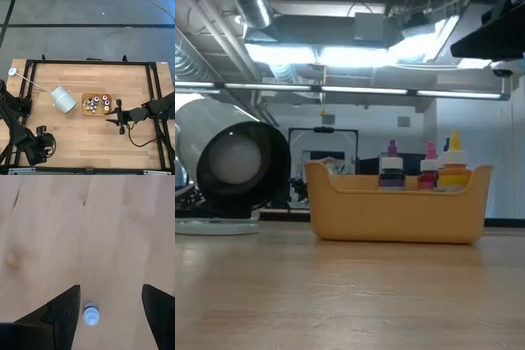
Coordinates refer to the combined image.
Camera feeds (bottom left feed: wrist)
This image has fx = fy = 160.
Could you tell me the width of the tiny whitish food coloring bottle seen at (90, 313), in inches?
Looks like 0.8 inches.
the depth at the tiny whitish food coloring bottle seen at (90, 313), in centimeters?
Approximately 18.5 centimeters.
